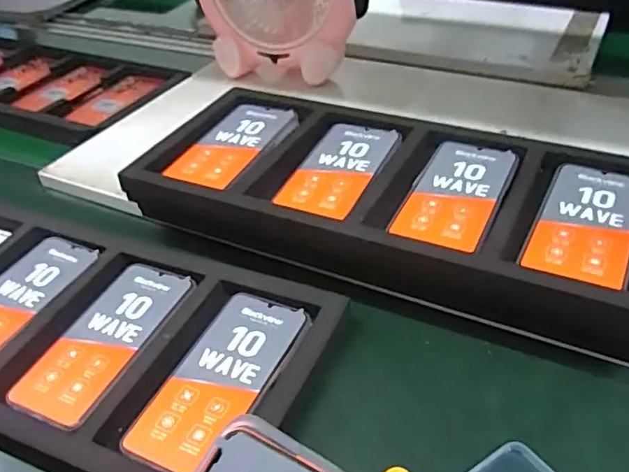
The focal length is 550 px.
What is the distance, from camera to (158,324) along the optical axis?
0.473 meters

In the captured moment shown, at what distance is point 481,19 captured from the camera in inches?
42.85

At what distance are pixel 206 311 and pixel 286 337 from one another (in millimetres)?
78

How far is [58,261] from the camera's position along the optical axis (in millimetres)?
553

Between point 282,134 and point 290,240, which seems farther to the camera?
point 282,134

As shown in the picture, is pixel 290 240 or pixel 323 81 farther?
pixel 323 81

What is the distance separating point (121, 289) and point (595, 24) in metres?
0.892

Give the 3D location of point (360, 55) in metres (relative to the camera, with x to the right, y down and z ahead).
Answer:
(0.075, -0.289, 0.948)

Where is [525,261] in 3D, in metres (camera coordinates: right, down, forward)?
(0.164, 0.021, 0.431)

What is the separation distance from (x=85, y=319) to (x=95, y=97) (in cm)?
51.7

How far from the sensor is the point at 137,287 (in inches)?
20.23

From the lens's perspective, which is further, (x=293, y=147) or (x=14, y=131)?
(x=14, y=131)

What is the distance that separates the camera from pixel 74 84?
0.933 meters

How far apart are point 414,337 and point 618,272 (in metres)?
0.163

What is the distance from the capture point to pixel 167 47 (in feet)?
3.591

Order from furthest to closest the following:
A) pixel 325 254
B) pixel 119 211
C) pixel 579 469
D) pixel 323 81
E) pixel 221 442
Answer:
pixel 323 81 → pixel 119 211 → pixel 325 254 → pixel 579 469 → pixel 221 442

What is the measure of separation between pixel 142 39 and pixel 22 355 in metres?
0.824

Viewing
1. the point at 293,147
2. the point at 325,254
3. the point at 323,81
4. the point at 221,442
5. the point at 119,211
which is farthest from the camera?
the point at 323,81

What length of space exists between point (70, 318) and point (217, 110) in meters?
0.299

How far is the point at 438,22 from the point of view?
1093 millimetres

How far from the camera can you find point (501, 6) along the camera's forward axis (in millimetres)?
1115

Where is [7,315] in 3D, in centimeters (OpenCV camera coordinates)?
(-28.3, 7.4, 50.0)

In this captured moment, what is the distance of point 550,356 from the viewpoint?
448mm
